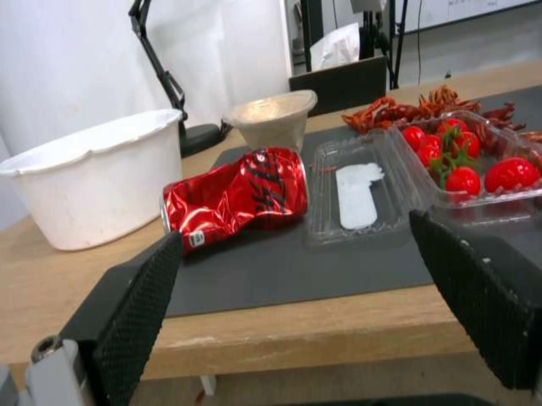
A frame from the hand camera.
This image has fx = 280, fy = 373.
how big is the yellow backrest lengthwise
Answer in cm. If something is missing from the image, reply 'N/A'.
N/A
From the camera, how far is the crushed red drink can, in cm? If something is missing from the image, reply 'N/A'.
26.6 cm.
